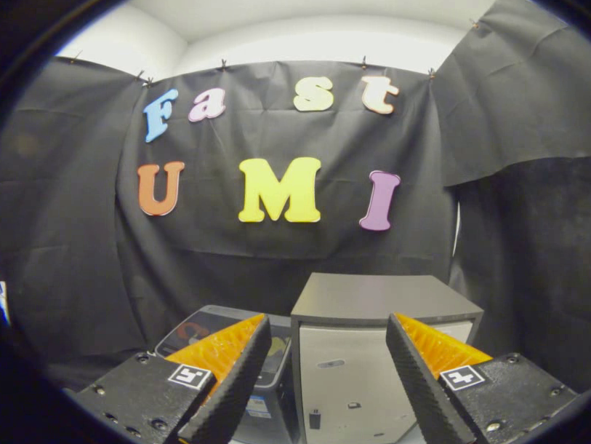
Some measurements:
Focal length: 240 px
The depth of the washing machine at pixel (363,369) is 13.6in.
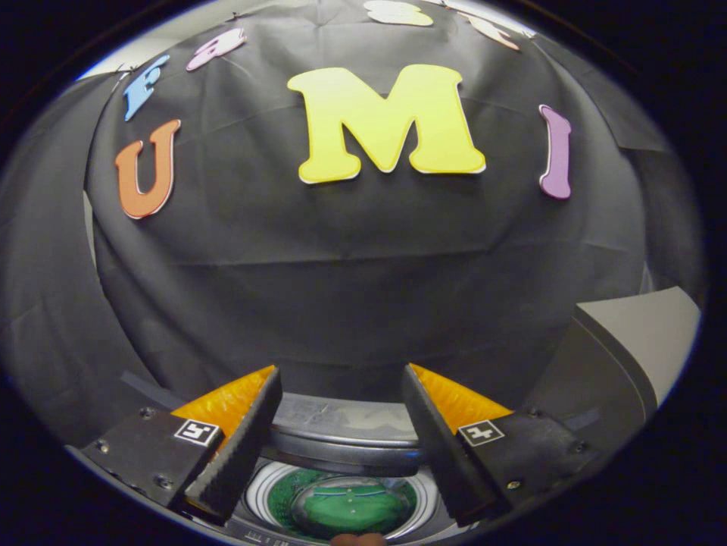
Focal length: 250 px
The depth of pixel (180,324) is 18.5in.
